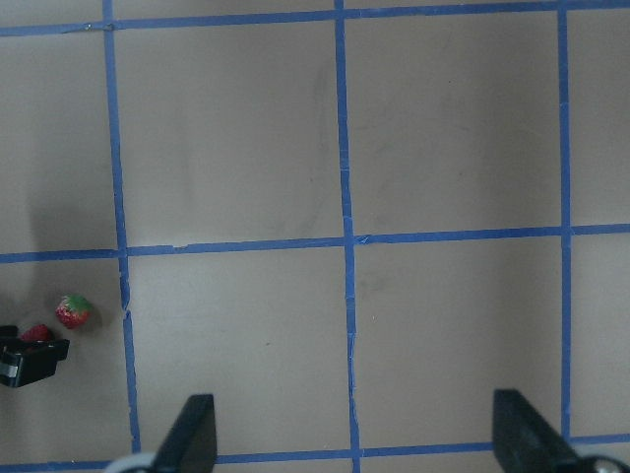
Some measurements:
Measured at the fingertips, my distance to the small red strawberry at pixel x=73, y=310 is 402 millimeters.
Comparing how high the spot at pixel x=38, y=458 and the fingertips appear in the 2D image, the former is lower.
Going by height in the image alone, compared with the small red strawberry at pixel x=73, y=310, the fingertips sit lower.
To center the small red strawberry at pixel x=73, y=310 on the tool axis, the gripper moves 264 millimeters to the left and 48 millimeters down.
